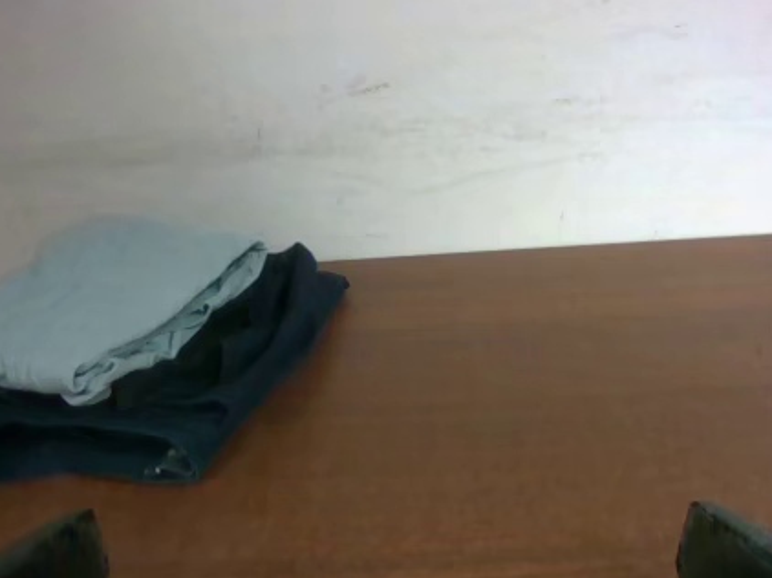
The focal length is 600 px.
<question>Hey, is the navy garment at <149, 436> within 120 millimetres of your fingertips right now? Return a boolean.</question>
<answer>false</answer>
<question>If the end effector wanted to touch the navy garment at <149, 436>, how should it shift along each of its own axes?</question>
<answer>left 146 millimetres, down 138 millimetres and forward 213 millimetres</answer>
